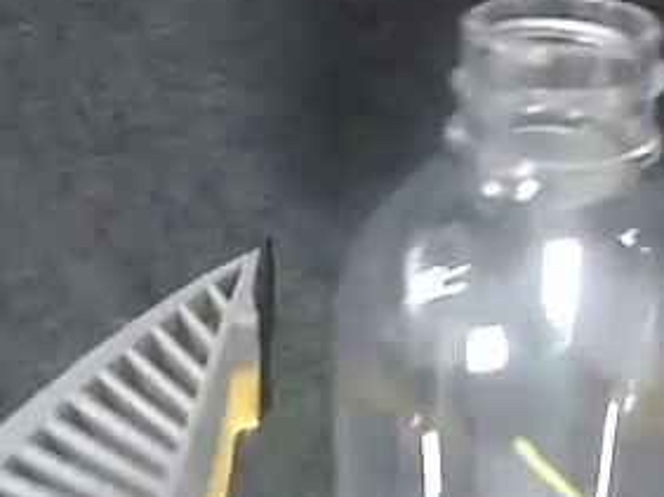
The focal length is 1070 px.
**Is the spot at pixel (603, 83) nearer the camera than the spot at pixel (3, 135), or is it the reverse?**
The nearer one is the spot at pixel (603, 83).

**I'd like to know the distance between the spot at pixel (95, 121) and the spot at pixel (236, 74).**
I get 2 cm.

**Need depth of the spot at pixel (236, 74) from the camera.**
Roughly 13 cm from the viewpoint.

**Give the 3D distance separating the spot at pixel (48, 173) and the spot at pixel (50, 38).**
They're about 2 cm apart.

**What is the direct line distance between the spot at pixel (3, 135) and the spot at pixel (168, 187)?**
About 2 cm, straight-line.

